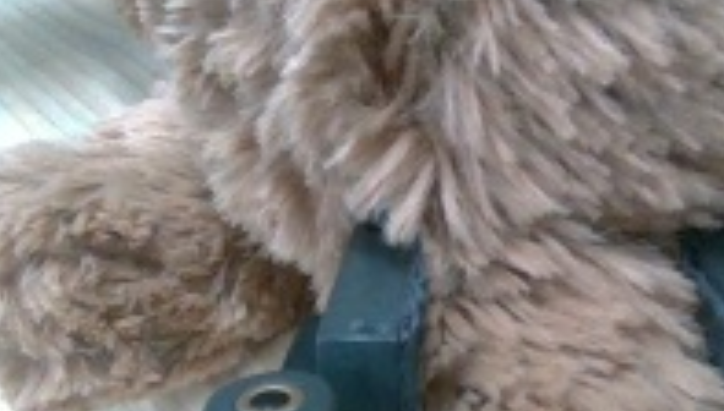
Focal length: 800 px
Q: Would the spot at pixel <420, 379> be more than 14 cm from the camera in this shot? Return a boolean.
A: False
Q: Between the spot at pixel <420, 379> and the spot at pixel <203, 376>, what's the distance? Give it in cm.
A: Around 8.7 cm.
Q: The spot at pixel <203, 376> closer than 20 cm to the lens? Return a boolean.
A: True
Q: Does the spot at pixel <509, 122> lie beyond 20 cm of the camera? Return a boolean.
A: False
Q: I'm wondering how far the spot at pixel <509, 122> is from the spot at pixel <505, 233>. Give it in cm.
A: Around 1.0 cm.
